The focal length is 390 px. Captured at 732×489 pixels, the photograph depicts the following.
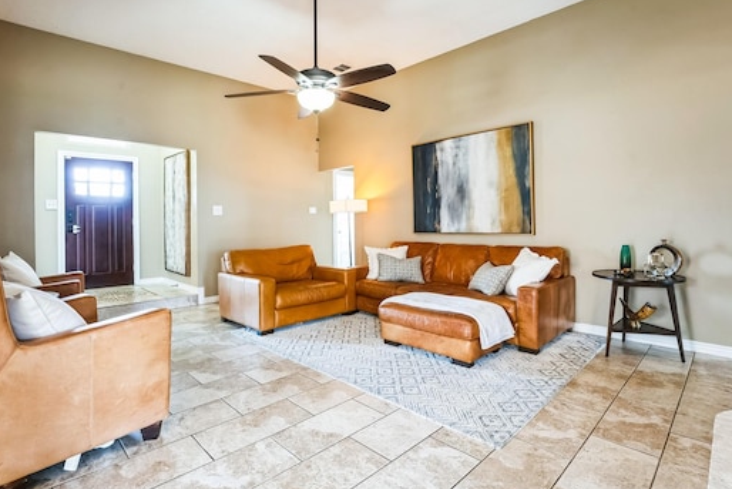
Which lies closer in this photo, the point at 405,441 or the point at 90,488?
the point at 90,488

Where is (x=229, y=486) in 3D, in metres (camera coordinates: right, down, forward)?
(-0.56, 0.99, 1.63)

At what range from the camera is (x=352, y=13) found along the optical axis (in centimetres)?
370

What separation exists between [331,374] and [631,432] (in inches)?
69.4

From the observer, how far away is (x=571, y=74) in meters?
3.74

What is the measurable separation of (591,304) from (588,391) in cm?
145

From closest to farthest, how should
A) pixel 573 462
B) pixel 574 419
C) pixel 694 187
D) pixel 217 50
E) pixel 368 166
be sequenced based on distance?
pixel 573 462 < pixel 574 419 < pixel 694 187 < pixel 217 50 < pixel 368 166

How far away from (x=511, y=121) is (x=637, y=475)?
3.36 metres

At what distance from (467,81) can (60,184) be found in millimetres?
5629

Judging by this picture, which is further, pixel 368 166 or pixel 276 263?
pixel 368 166

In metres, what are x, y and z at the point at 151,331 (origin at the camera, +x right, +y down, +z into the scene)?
(-1.02, 0.41, 1.84)

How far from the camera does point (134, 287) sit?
598 cm

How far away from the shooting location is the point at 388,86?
5348 mm

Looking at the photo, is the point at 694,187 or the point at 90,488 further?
the point at 694,187

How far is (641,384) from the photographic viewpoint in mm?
2645

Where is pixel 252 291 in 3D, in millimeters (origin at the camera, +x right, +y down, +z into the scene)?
(-1104, 449, 3780)

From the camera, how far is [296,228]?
6.19m

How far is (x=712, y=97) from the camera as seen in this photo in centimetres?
308

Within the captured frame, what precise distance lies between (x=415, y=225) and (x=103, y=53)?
4191 millimetres

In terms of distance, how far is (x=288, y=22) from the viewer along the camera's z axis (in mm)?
3829

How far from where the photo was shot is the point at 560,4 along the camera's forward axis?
3.67 m

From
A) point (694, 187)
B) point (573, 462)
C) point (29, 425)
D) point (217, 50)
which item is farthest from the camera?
point (217, 50)

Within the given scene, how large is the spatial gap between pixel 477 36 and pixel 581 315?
310 cm
